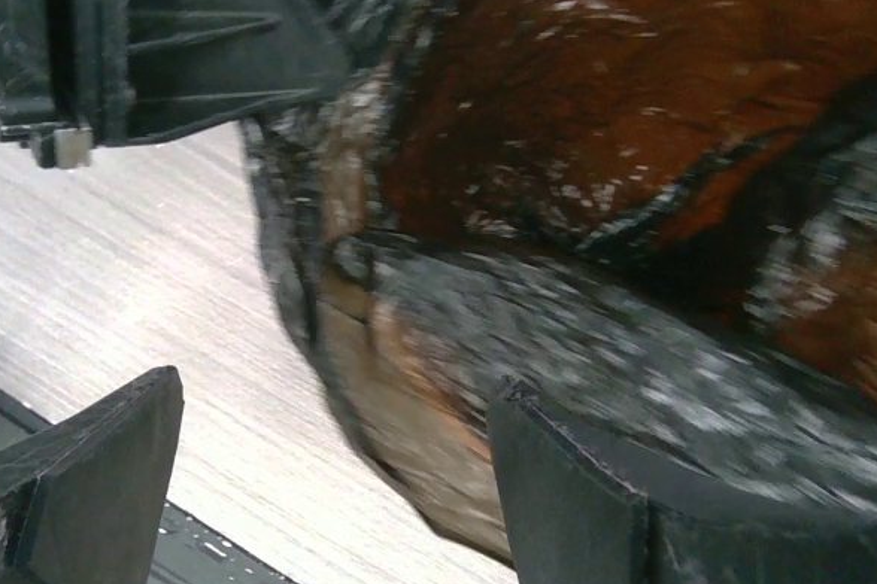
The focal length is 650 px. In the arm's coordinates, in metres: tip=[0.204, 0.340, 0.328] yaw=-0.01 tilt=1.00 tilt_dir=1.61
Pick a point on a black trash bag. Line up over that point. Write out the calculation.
Black trash bag: pixel (424, 318)
Spot straight below the gripper: (342, 390)
Gap right in the picture ≈ 0.024 m
Gap up in the picture ≈ 0.020 m
Picture right, in the arm's axes = (cos(yaw), sin(yaw)) = (cos(-0.01), sin(-0.01)) = (1.000, -0.010)
Picture up, in the arm's axes = (-sin(yaw), cos(yaw)) = (0.010, 1.000)
Move = gap right × picture right + gap up × picture up = 0.024 × (1.000, -0.010) + 0.020 × (0.010, 1.000) = (0.024, 0.020) m
New position = tip + move = (0.204, 0.340) + (0.024, 0.020) = (0.228, 0.360) m
Length of the move = √(0.024² + 0.020²) = 0.031 m
Lined up before moving (within 0.02 m)? 0.031 ≥ 0.02, so no
